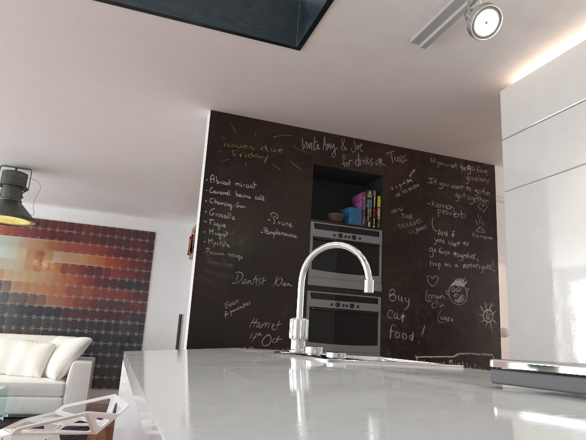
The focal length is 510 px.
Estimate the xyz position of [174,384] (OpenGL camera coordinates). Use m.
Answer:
(-0.19, -0.27, -0.82)

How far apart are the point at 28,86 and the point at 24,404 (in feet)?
10.9

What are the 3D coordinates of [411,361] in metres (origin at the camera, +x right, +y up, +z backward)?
(0.41, -0.49, -1.76)

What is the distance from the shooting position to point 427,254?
3964 millimetres

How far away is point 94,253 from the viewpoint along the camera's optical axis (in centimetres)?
691

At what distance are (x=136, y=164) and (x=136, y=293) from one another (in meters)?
2.68

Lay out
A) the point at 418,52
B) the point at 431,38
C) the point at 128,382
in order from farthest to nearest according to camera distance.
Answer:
the point at 418,52, the point at 431,38, the point at 128,382

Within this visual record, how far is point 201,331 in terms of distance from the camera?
3.29 m

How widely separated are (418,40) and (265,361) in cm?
195

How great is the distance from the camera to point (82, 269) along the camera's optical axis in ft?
22.4

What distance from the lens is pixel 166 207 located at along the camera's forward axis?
6.54m

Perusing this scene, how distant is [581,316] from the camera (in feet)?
7.44

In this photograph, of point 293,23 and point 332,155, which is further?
point 332,155

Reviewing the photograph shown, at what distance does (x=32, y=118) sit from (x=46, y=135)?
358mm

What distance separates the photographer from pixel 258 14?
272cm

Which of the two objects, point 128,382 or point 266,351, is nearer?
point 128,382

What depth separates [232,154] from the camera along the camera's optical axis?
3597mm

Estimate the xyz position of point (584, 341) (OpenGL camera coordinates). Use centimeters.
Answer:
(129, -53, -224)

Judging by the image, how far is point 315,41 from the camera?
2710 millimetres

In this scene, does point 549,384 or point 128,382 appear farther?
point 128,382

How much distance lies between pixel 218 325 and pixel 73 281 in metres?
4.20

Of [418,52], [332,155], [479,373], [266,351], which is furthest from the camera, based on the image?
[332,155]

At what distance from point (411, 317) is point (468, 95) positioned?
1647 mm
